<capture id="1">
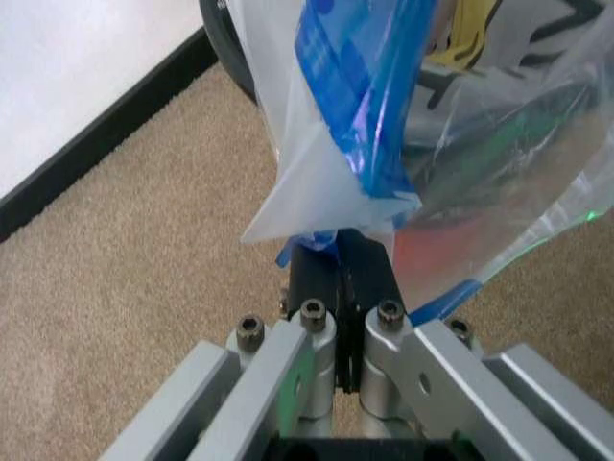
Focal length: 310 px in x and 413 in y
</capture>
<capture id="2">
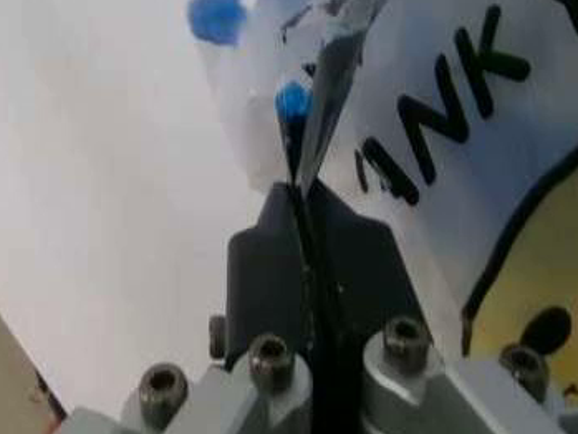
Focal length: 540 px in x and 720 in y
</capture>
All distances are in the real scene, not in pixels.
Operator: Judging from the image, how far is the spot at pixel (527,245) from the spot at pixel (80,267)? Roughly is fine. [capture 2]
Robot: 44 centimetres
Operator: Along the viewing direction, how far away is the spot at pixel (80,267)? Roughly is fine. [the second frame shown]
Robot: 54 centimetres.
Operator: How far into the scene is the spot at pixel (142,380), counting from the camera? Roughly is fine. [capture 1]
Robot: Approximately 40 centimetres.
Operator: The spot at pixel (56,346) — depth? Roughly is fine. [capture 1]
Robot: 45 centimetres from the camera.
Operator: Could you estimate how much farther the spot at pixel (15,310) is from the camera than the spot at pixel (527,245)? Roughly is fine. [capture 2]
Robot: 50 centimetres, approximately.
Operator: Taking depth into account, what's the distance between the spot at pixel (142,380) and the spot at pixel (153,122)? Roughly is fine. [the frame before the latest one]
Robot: About 30 centimetres apart.
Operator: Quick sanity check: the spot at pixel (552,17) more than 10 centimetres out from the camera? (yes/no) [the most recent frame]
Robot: Yes.
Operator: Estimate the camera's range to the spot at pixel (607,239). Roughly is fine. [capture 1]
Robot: Around 31 centimetres.
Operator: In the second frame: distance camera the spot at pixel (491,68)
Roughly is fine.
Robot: Depth: 22 centimetres.
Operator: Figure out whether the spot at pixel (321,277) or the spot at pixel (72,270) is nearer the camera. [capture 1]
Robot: Pretty sure it's the spot at pixel (321,277).
